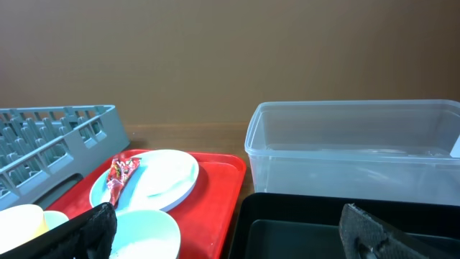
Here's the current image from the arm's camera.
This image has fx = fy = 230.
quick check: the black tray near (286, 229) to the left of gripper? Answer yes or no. No.
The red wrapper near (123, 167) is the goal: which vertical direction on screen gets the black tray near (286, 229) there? up
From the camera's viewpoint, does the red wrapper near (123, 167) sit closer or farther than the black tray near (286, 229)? farther
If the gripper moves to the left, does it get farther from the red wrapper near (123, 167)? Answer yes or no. No.
